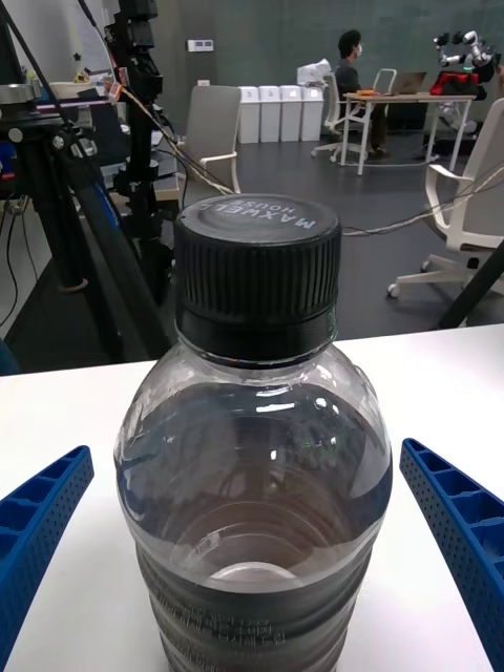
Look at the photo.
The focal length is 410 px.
How far away does point [419, 172] sit from the point where this was shot? In feet, please. Round it. Spell it out.

Fifteen feet

Point [207, 470] is how far from point [248, 156]? In feet, please. Round it. Spell it out.

Nineteen feet

Depth to point [261, 69], please. In feet, please. Round it. Spell it out.

Nineteen feet

closer to camera: point [207, 470] or point [464, 20]?

Point [207, 470]

Please report the distance between the lens and point [248, 156]. In feet, please. Round it. Spell it out.

Seventeen feet

Is point [386, 264] located more distant from the camera compared to point [144, 120]?

Yes

